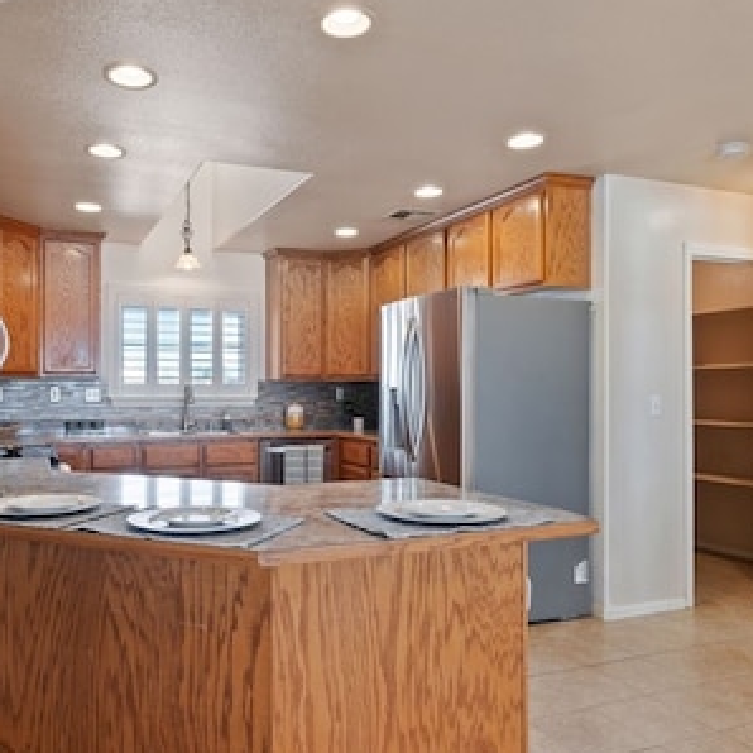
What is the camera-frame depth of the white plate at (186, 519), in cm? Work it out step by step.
Opposite edges: (126, 521), (261, 521)
True size across the line of sight ≈ 34.6 cm
Apparent size = 261 - 126 = 135 px
Focal length ≈ 690 px
Depth = focal length * true size / apparent size = 690 * 34.6 / 135 = 176.8 cm
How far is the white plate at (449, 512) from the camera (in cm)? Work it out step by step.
Opposite edges: (377, 512), (507, 512)
True size across the line of sight ≈ 35.0 cm
Apparent size = 507 - 377 = 130 px
Depth = focal length * true size / apparent size = 690 * 35.0 / 130 = 185.8 cm
